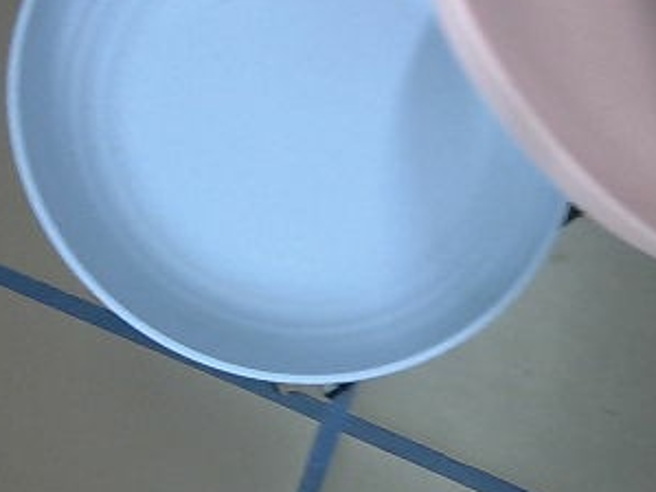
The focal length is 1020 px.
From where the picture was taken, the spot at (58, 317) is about 49 cm away.
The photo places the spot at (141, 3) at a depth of 38 cm.
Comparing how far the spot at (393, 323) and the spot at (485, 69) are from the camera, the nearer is the spot at (485, 69).
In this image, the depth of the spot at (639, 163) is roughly 30 cm.
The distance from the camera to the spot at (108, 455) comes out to 50 cm.
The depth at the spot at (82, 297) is 49 cm.
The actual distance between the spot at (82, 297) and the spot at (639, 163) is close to 28 cm.
